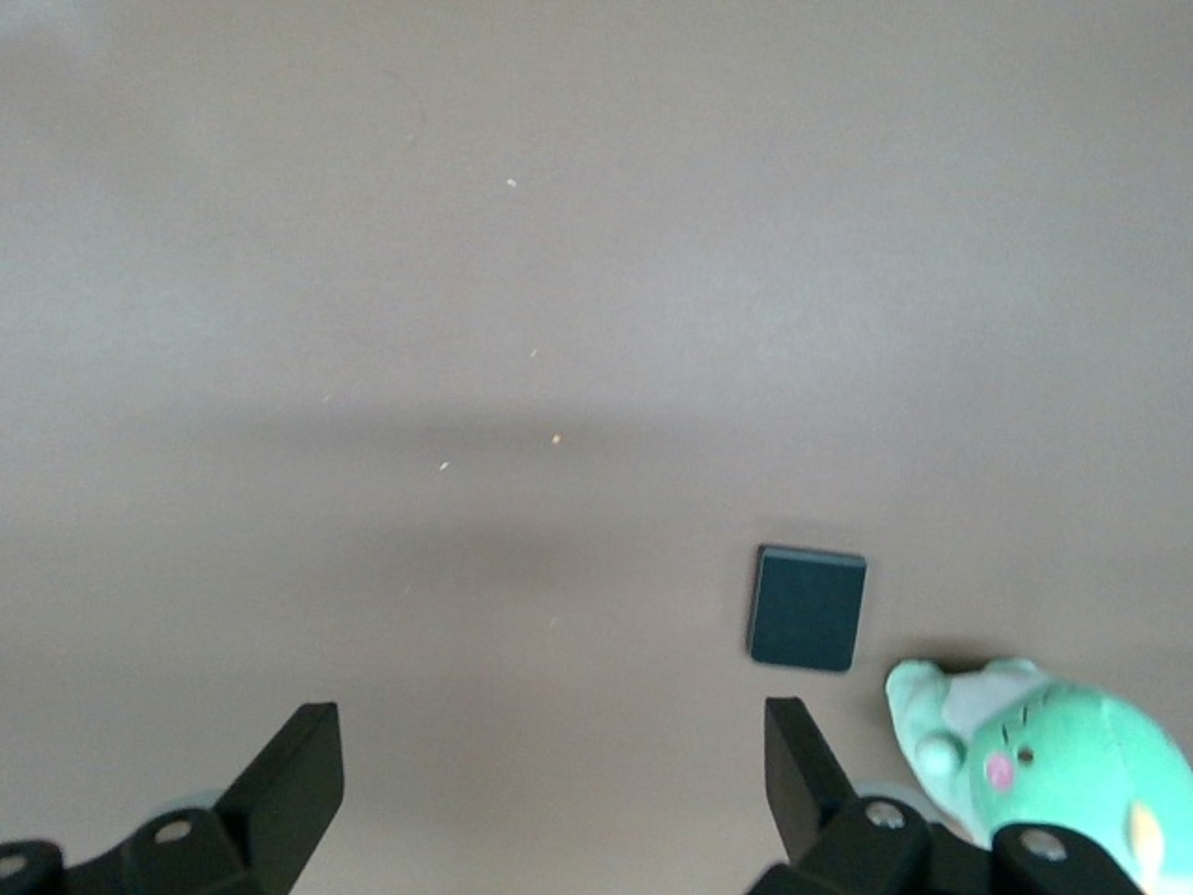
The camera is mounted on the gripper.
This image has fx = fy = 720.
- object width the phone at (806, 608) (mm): 75
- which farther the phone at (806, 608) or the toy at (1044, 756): phone
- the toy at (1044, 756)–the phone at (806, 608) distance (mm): 172
